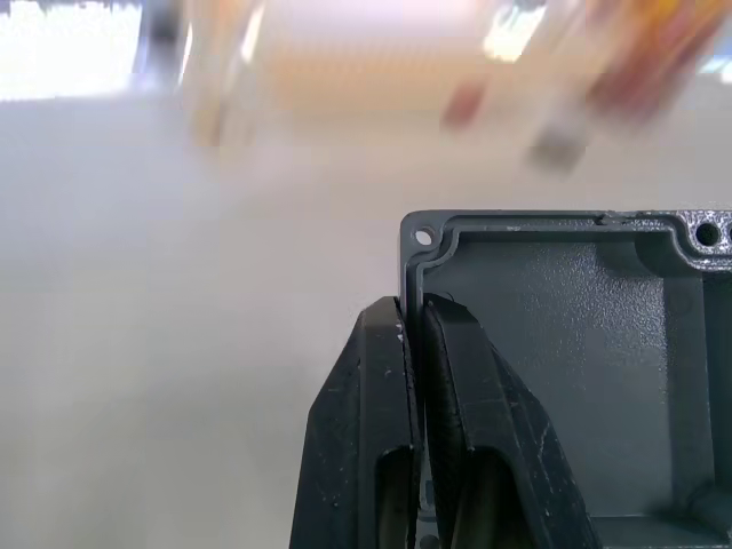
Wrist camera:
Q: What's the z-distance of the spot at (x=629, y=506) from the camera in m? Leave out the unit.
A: 0.100
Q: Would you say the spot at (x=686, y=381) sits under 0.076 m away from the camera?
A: Nope.
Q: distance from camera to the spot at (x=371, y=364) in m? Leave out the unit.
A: 0.069
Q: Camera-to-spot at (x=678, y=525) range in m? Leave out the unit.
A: 0.097
